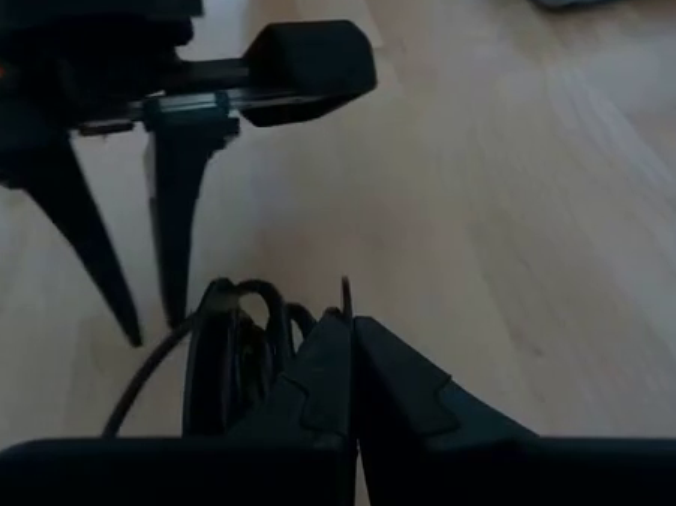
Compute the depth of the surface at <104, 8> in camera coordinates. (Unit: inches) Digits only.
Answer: 5.0
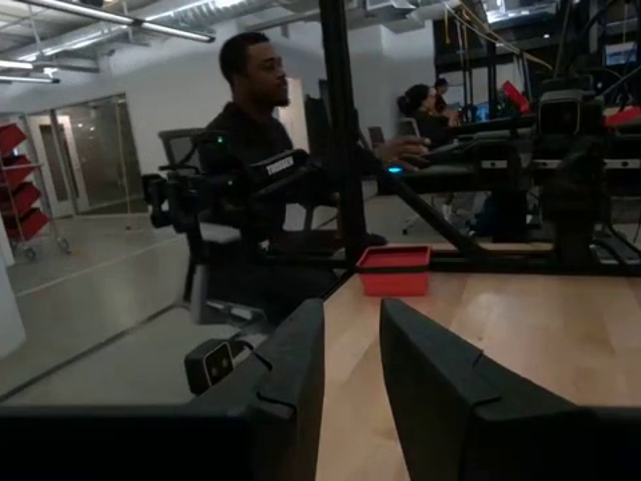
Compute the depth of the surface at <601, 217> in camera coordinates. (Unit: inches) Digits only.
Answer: 25.8
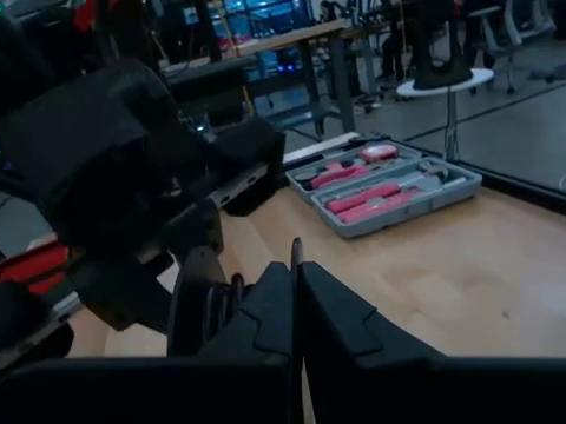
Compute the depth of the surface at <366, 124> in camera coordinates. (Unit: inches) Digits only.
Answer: 141.9
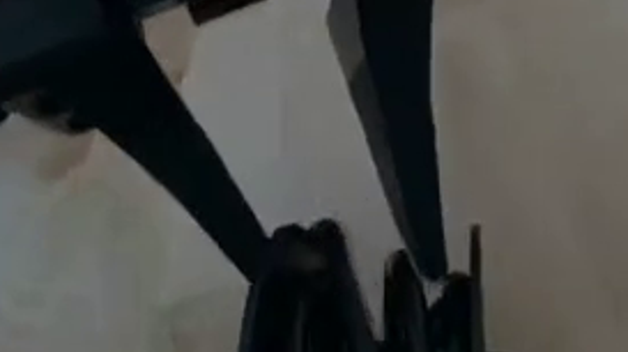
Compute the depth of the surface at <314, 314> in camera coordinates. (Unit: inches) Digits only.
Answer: 5.0
